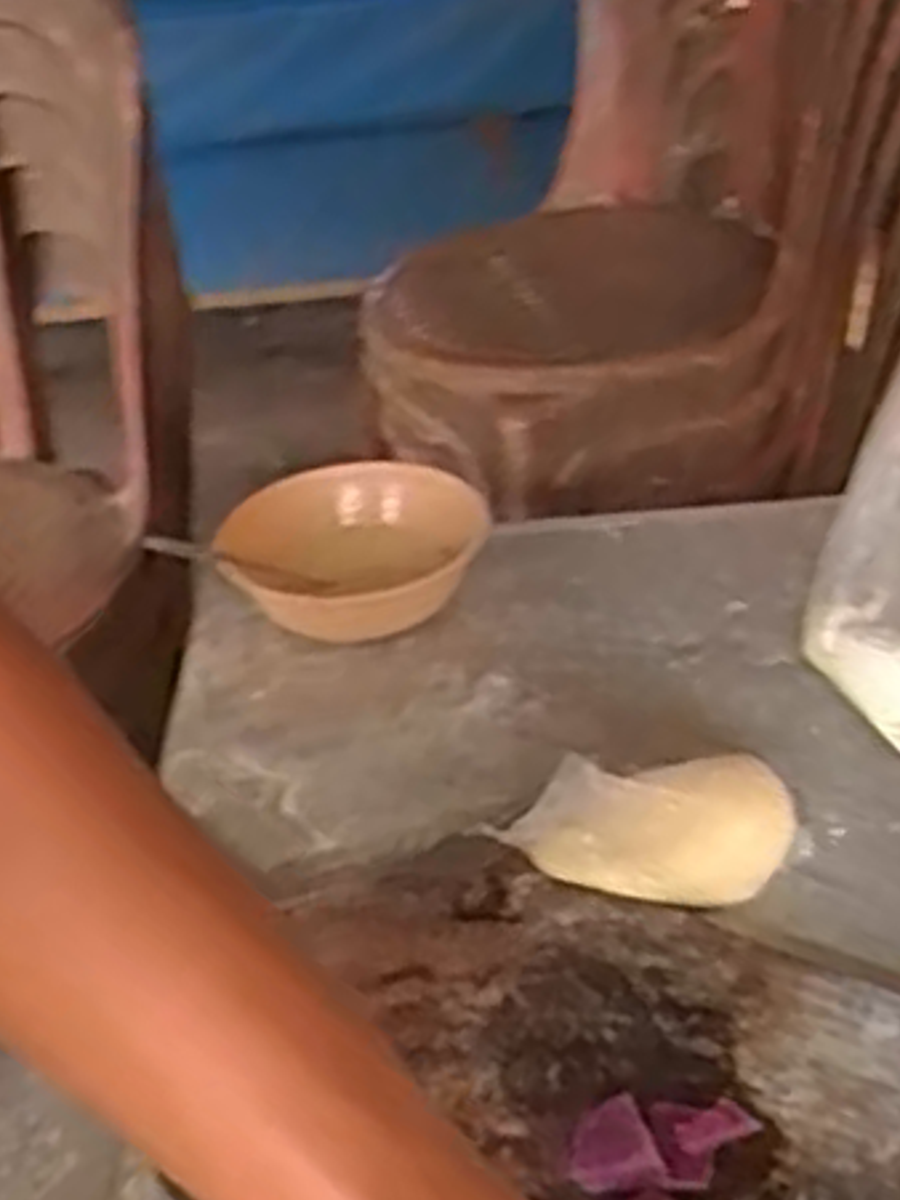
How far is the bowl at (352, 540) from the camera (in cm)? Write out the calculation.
Edge pixels: (218, 569), (491, 520)
Physical span: about 15.7 cm
Span in pixels = sqrt((491 - 218)^2 + (569 - 520)^2) = 277 px
Focal length: about 1500 px
Distance from the camera = focal length * physical span / span in pixels = 1500 * 15.7 / 277 = 85.0 cm
